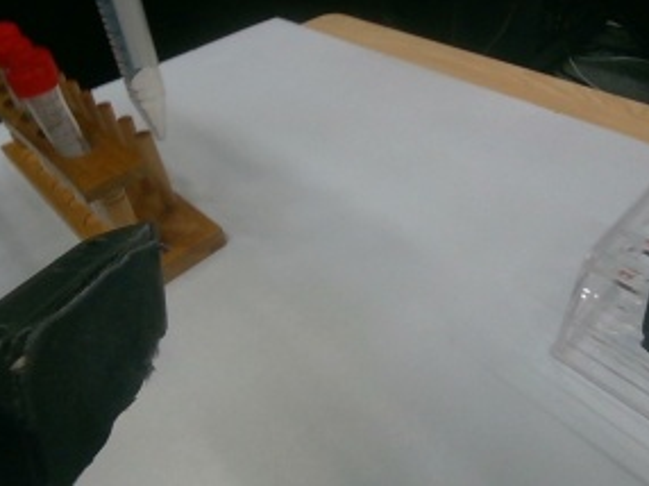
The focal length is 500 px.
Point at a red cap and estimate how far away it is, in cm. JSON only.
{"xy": [30, 73], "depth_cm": 23.9}
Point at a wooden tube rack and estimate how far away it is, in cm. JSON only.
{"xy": [105, 187], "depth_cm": 24.9}
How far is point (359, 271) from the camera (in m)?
0.30
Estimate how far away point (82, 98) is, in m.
0.36
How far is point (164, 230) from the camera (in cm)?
32.3
